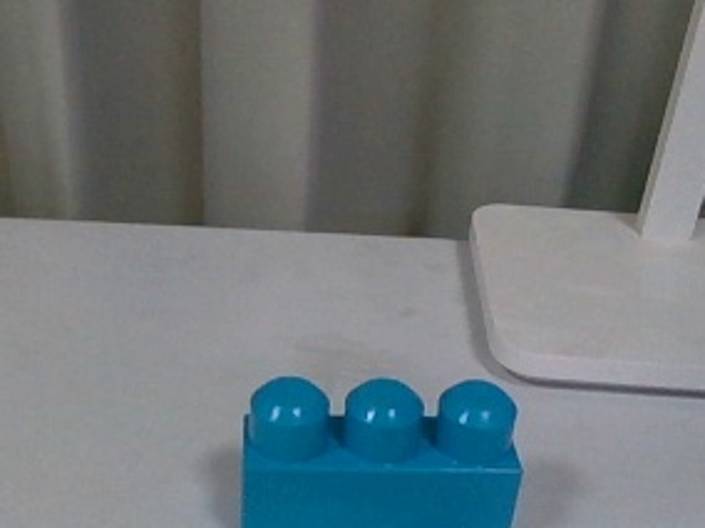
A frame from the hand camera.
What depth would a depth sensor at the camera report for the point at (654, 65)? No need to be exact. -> Looks like 61 cm.
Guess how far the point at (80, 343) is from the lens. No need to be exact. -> 45 cm, roughly.
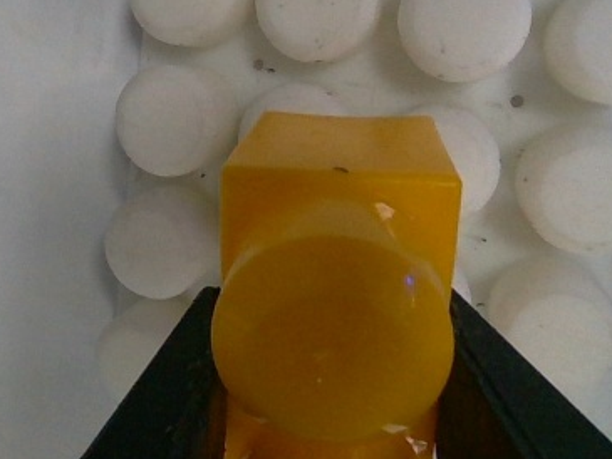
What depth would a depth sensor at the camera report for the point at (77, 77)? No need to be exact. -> Looks like 17 cm.
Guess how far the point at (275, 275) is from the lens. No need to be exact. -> 7 cm, roughly.
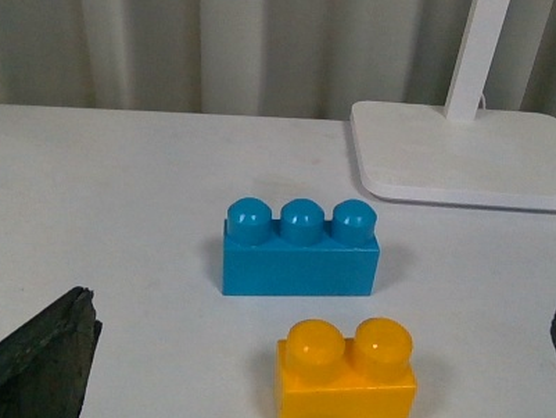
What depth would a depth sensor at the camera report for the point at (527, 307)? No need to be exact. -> Looks like 36 cm.
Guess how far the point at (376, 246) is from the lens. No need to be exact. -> 34 cm, roughly.
